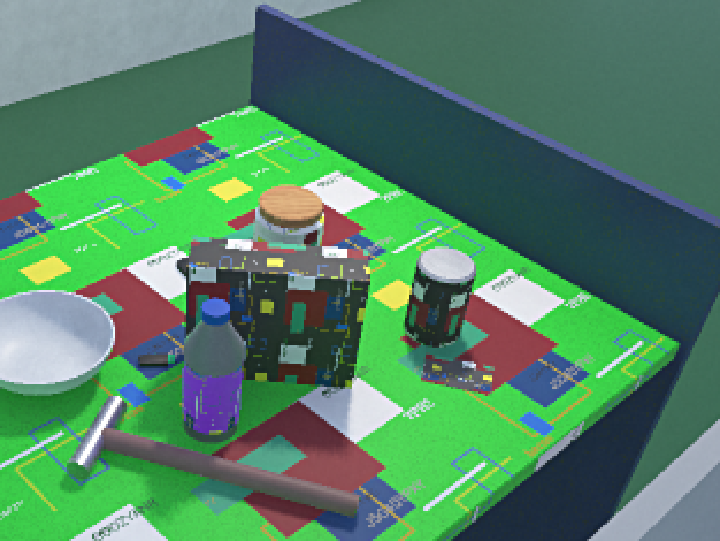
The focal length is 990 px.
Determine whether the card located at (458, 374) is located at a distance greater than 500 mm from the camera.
Yes

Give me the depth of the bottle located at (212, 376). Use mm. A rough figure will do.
The depth is 1040 mm.

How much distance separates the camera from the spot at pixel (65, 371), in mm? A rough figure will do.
Close to 1157 mm.

